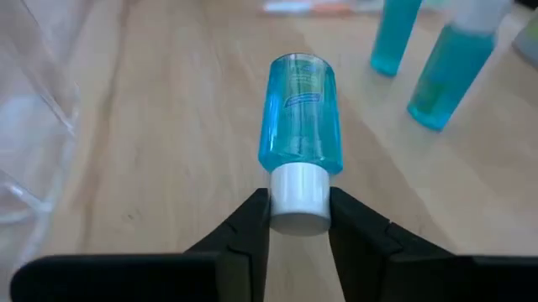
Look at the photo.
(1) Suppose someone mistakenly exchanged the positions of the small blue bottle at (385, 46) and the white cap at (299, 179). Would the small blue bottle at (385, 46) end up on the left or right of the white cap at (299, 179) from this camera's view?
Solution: Left.
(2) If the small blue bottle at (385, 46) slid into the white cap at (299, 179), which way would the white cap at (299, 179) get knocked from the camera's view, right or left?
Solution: Left.
